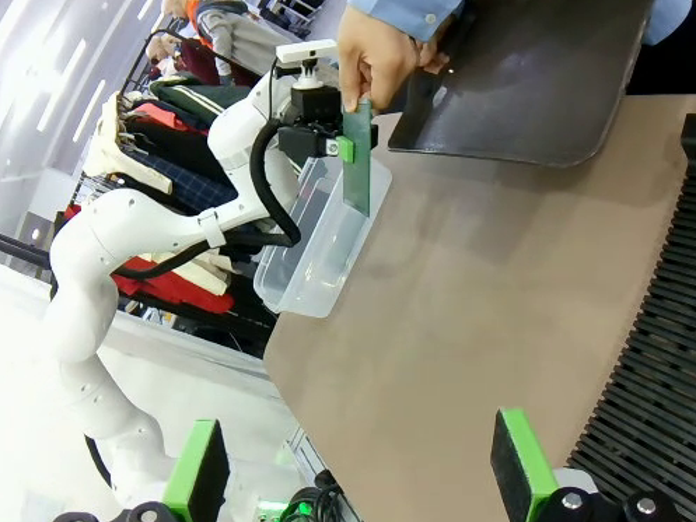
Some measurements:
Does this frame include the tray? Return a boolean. true
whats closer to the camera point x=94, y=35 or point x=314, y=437 point x=314, y=437
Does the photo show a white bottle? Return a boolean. false
